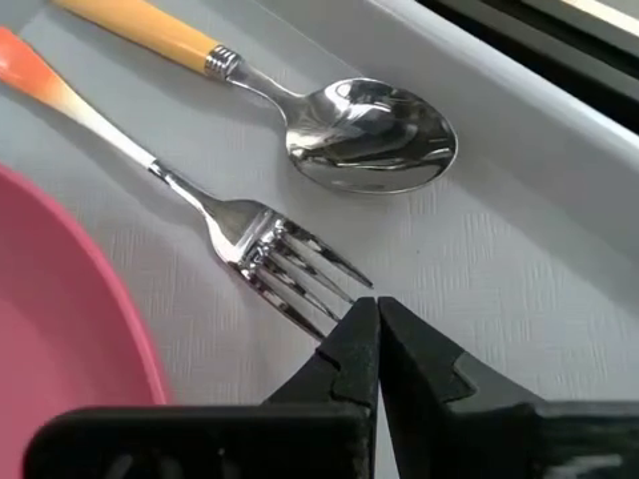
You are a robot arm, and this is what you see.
Of the pair the textured grey-blue plastic tray at 545,266 and the surface at 297,180, the one farther out is the surface at 297,180.
Of the pair the surface at 175,378 and the surface at 83,196, the one farther out is the surface at 83,196.
Of the pair the shiny round-bowled spoon at 364,127 and the surface at 125,314, the one farther out is the shiny round-bowled spoon at 364,127.
In this photo, of the surface at 514,260 and the surface at 99,234, the one closer to the camera is the surface at 514,260.
Measured from the camera, the metal-tined fork at 225,228 is 0.15 meters away.
